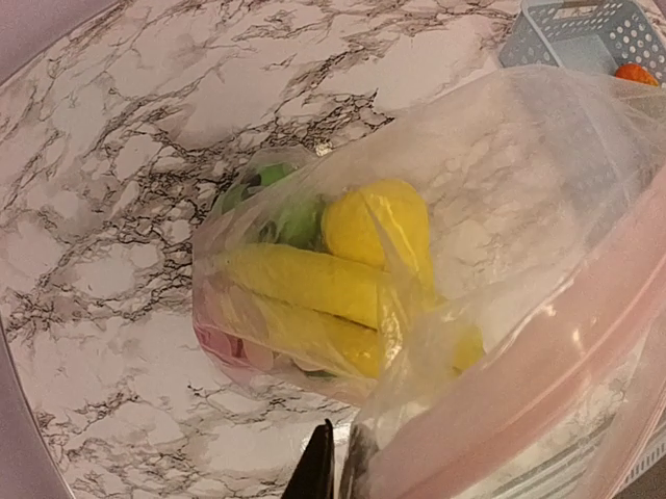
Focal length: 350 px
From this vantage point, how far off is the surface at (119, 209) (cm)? roughly 30.2 cm
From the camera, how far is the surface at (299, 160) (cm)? roughly 30.5 cm
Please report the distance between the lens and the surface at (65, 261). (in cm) roughly 29.9 cm
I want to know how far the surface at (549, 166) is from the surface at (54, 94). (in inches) roughly 22.9 in
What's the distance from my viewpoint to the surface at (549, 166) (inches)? roughly 12.1 in
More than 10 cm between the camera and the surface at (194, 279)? yep
